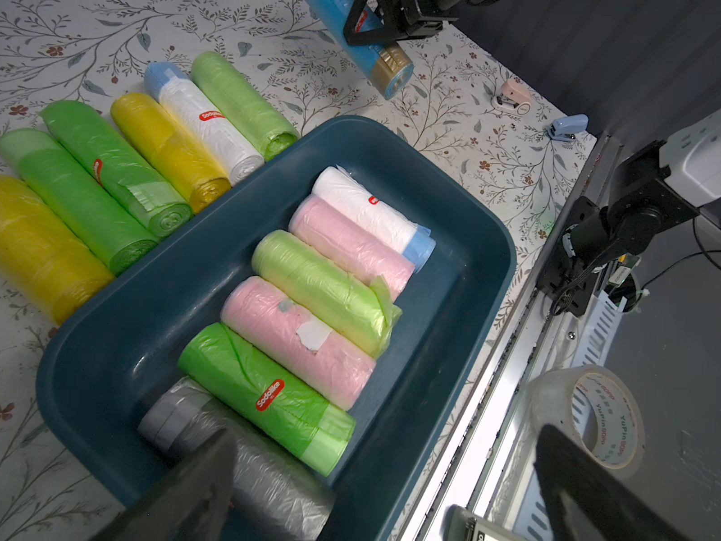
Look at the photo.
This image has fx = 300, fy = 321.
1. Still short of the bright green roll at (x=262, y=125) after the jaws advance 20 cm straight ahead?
Yes.
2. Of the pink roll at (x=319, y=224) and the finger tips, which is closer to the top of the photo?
The pink roll at (x=319, y=224).
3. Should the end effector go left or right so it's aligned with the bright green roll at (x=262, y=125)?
Left.
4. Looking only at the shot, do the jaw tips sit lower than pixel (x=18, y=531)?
No.
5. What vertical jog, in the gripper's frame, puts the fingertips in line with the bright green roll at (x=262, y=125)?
7.0 cm up.
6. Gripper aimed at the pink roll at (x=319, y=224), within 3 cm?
No.
